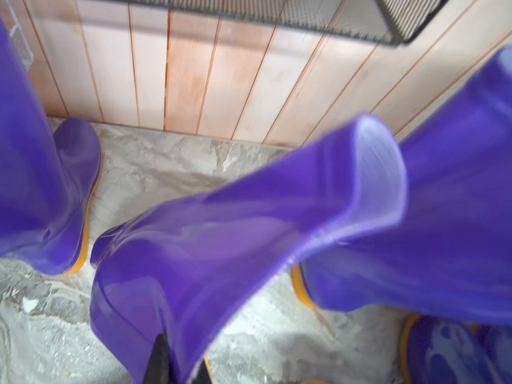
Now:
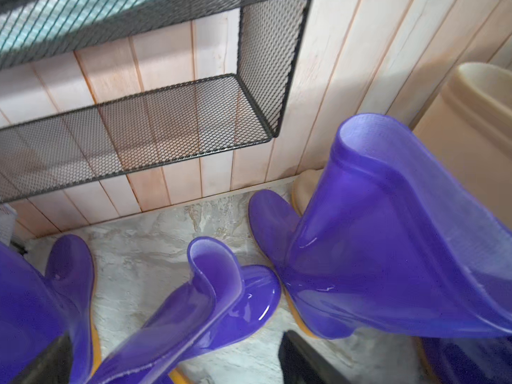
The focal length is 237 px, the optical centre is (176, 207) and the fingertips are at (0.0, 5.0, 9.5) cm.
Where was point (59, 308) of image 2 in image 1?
[64, 180]
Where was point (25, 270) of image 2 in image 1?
[37, 111]
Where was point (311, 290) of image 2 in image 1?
[343, 249]
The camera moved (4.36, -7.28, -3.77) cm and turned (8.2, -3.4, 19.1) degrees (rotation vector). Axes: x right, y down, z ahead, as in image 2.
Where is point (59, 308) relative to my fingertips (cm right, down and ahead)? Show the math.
Same point in image 1: (64, 180)
Lens distortion: small, but non-square pixels can throw off triangulation
Depth ≈ 29.8 cm
Right of the camera ≈ -14.6 cm
Down from the camera ≈ 11.9 cm
From the fingertips = (right, down, depth) - fingertips = (-14.6, 11.9, 29.8) - (0.0, 5.0, 9.5) = (-14.6, 6.9, 20.3) cm
Between the fingers? no
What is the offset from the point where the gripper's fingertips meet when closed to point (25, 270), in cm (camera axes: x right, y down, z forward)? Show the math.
Same point in image 1: (37, 111)
Lens distortion: small, but non-square pixels can throw off triangulation
Depth ≈ 26.3 cm
Right of the camera ≈ -16.7 cm
Down from the camera ≈ 6.5 cm
From the fingertips = (right, down, depth) - fingertips = (-16.7, 6.5, 26.3) - (0.0, 5.0, 9.5) = (-16.7, 1.5, 16.8) cm
Between the fingers? no
